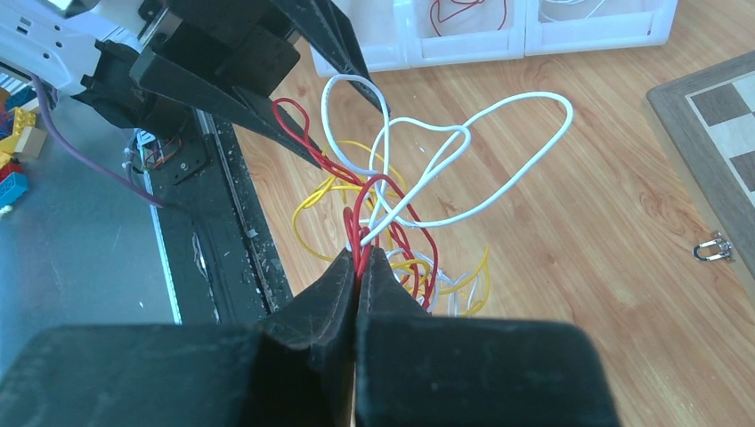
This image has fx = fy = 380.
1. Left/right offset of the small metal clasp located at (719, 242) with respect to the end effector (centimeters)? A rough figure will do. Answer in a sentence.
The lateral shift required before the jaws line up with the small metal clasp located at (719, 242) is 29 centimeters to the right.
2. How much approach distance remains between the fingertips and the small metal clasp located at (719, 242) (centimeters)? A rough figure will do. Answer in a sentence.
The axial distance from the jaws to the small metal clasp located at (719, 242) is 10 centimeters.
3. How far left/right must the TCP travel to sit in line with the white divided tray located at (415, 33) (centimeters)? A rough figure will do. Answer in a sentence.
In the left-right direction, the white divided tray located at (415, 33) is displaced from the claw by 5 centimeters to the right.
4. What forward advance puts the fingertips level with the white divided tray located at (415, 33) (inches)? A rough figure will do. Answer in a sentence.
Depth-wise, along the approach, the white divided tray located at (415, 33) lies in front of the fingers by 13 inches.
